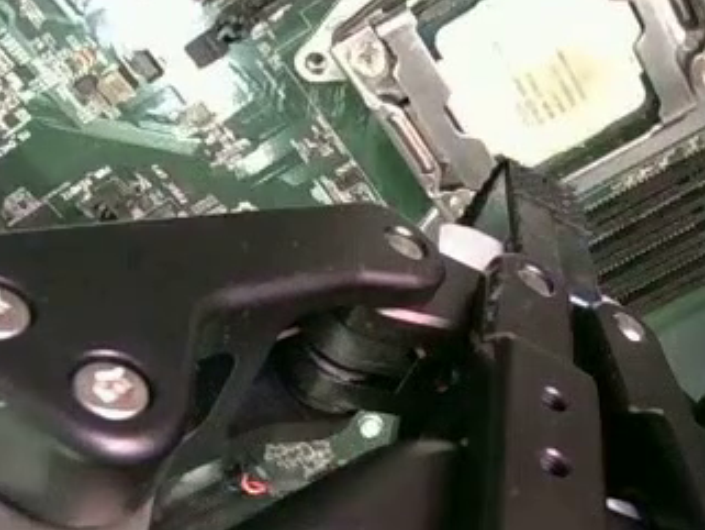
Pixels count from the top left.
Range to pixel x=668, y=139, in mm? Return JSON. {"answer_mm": 221}
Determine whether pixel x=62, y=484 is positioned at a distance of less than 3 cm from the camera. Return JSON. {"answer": false}
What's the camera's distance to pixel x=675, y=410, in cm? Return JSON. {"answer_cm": 10.5}
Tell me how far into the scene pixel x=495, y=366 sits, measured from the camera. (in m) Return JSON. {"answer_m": 0.098}
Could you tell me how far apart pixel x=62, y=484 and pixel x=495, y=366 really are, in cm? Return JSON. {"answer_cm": 4.7}
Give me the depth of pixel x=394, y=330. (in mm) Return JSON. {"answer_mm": 112}
